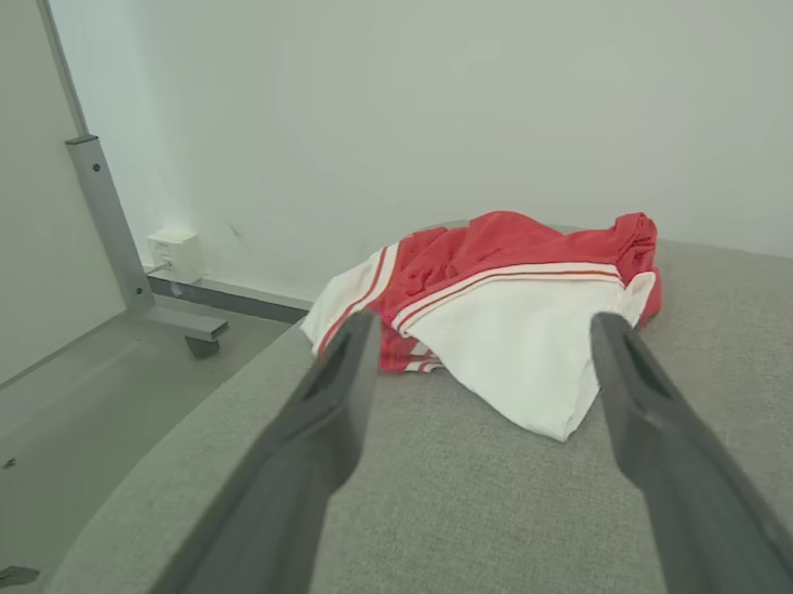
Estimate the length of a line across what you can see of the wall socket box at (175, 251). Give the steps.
Physical size: about 10.6 cm
Opposite edges: (169, 228), (184, 282)
Apparent size = sqrt((184 - 169)^2 + (282 - 228)^2) = 56 px
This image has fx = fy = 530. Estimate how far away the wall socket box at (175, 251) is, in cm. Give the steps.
Depth = focal length * physical size / apparent size = 530 * 10.6 / 56 = 100.3 cm
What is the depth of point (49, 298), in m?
0.773
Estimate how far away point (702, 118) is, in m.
0.610
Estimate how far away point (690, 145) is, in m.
0.627
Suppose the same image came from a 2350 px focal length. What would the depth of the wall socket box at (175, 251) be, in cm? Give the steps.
Depth = focal length * physical size / apparent size = 2350 * 10.6 / 56 = 444.8 cm
